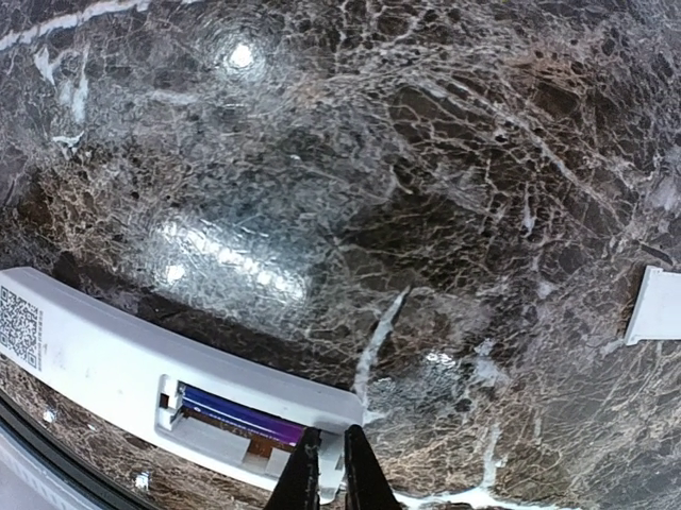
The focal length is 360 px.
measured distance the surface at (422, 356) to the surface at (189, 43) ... 11.6cm
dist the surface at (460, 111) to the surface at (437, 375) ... 7.7cm
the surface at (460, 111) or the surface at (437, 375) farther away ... the surface at (437, 375)
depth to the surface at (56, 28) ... 9.1cm
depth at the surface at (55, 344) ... 9.9cm
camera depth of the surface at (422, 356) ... 10.4cm
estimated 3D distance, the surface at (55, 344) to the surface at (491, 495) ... 17.6cm
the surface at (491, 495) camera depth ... 11.8cm
